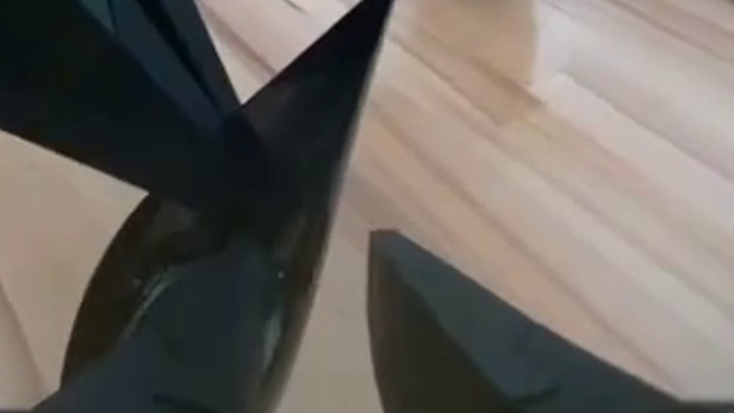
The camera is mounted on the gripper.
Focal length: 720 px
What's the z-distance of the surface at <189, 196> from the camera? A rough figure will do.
around 5 in
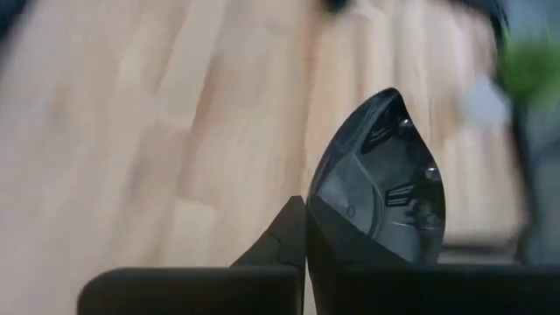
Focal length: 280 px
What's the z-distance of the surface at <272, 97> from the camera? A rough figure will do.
around 14 in
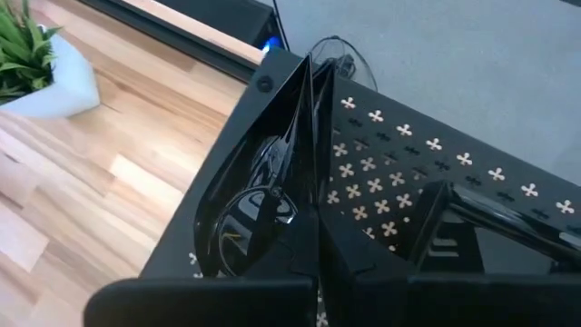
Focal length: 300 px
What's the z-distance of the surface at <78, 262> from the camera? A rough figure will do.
around 12 in
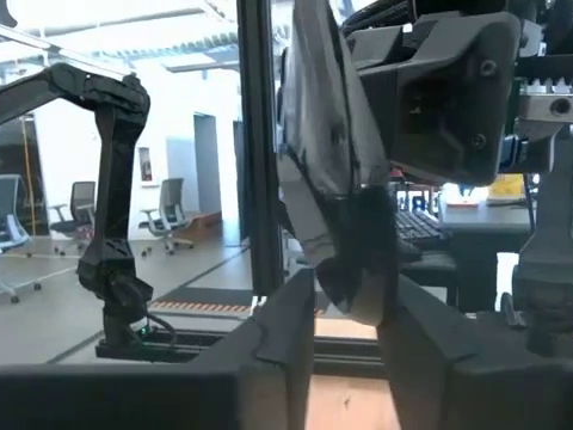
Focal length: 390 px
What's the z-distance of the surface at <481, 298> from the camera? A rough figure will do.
around 30 in
